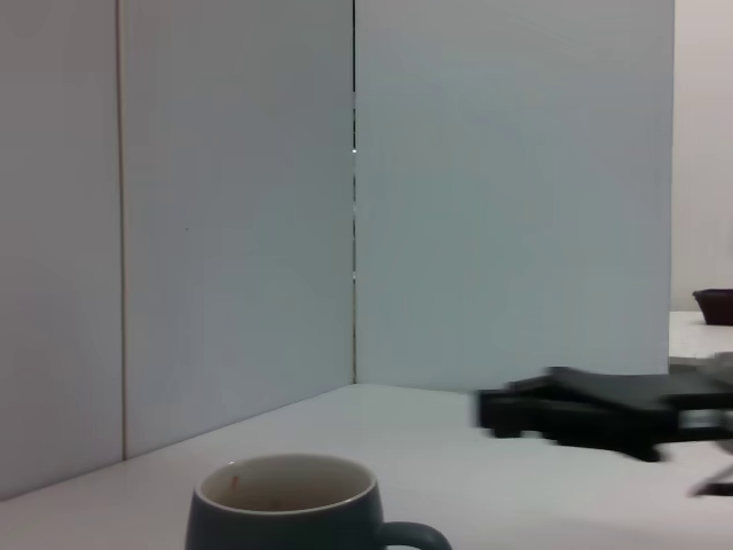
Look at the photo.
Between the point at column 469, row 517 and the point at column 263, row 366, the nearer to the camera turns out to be the point at column 469, row 517.
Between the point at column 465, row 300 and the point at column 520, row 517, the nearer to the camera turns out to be the point at column 520, row 517.
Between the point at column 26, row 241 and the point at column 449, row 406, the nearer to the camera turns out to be the point at column 26, row 241.
